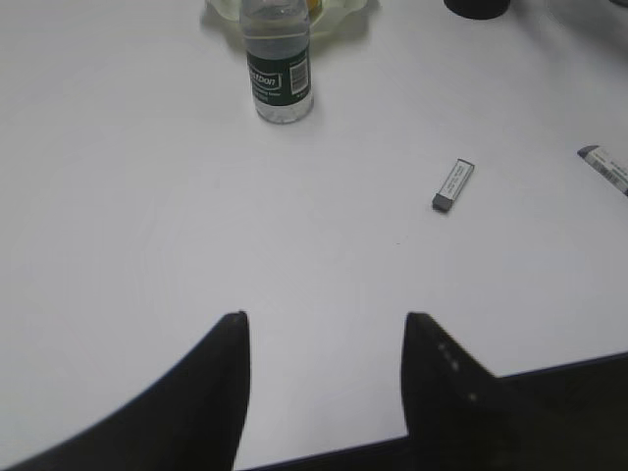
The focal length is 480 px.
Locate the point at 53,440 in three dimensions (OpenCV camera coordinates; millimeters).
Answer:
(-170, 145, 317)

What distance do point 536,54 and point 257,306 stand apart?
409 mm

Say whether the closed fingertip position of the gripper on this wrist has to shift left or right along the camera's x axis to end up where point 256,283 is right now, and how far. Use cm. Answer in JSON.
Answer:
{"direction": "left", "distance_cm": 4.8}

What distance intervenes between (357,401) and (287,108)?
0.267 meters

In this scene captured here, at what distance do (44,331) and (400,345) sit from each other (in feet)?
0.857

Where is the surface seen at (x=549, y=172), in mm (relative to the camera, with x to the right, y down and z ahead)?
(212, -41, 438)

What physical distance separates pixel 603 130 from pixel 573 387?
258 millimetres

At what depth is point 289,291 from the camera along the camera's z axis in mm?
374

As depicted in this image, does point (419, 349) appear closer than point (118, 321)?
Yes

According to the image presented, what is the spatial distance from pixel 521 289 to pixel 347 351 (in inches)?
5.64

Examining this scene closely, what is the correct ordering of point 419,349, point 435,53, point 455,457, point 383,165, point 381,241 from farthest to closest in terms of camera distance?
point 435,53 → point 383,165 → point 381,241 → point 419,349 → point 455,457

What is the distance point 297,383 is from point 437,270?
0.139 m

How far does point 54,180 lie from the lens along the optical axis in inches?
17.29

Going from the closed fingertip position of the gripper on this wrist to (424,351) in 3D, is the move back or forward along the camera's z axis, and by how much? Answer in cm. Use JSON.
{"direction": "back", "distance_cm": 2.3}

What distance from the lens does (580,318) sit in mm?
360

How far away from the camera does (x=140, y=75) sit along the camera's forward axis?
518mm

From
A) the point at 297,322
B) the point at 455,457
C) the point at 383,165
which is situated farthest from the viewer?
the point at 383,165

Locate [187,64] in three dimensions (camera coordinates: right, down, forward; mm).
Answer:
(-138, -167, 528)

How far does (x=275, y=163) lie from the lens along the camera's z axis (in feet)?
1.469

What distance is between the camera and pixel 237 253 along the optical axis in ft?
1.292

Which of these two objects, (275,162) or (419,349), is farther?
(275,162)

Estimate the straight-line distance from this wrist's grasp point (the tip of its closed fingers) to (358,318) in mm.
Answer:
247

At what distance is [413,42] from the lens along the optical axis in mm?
545

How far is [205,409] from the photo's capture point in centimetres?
8.1

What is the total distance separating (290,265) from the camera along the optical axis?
38.8 cm

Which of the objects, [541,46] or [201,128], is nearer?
[201,128]

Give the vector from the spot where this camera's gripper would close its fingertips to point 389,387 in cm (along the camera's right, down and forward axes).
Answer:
(4.9, 8.5, 21.3)
